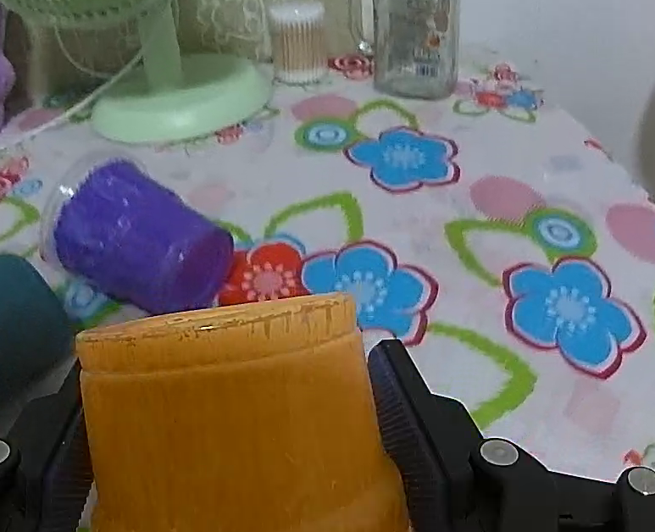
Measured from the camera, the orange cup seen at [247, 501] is 3 in away.
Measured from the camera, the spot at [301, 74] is 19 in away.
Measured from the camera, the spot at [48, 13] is 13 in away.
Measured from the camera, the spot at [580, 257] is 11 in away.
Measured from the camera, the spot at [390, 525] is 3 in away.
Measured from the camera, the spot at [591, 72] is 24 in away.
